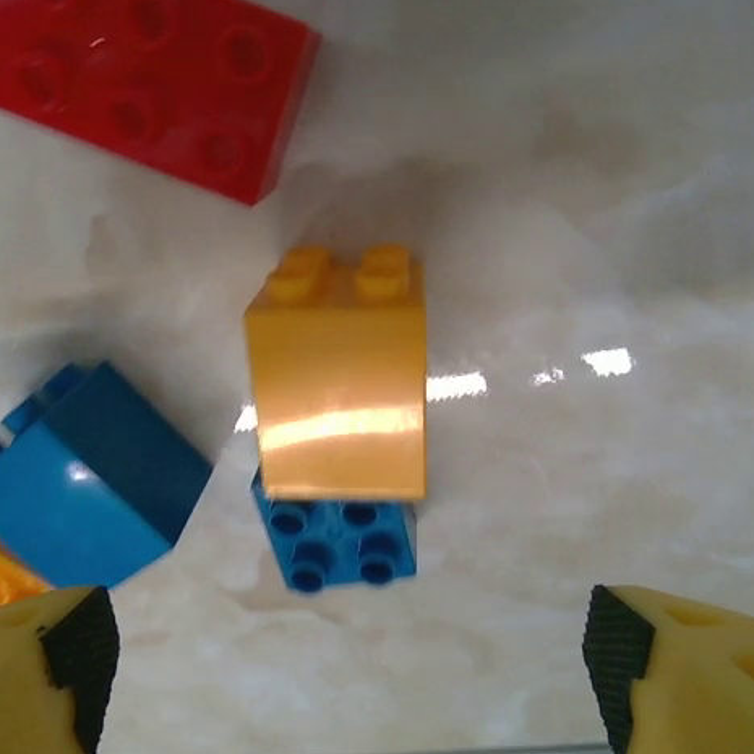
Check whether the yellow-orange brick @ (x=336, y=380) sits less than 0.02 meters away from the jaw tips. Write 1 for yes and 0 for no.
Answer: 0
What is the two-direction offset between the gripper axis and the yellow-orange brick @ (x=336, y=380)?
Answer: 0.003 meters to the left, 0.023 meters up
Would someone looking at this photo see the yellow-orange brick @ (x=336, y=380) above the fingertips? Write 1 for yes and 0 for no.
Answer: 1
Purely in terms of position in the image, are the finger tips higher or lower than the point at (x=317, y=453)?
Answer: lower
